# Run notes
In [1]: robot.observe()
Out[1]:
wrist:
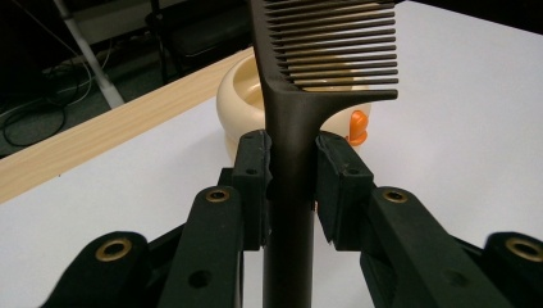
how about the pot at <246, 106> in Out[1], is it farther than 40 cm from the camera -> No.
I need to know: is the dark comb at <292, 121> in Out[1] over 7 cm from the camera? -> Yes.
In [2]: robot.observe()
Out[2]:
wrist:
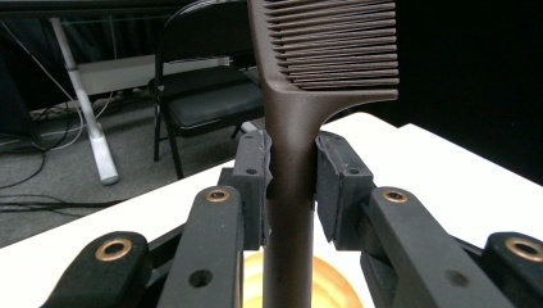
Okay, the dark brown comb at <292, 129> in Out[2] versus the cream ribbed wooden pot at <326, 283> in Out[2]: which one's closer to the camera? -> The dark brown comb.
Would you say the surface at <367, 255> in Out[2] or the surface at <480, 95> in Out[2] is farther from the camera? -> The surface at <480, 95> in Out[2].
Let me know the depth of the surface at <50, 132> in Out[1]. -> Around 130.4 cm.
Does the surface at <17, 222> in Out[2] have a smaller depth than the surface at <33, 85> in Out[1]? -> Yes.
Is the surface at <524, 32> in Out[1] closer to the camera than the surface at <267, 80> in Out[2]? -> No.
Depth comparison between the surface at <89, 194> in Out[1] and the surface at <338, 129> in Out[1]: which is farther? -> The surface at <89, 194> in Out[1].
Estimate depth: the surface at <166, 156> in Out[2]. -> Around 140.6 cm.
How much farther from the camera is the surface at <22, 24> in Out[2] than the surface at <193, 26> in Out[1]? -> 21.5 cm.
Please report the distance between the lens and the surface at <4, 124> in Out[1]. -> Around 134.6 cm.
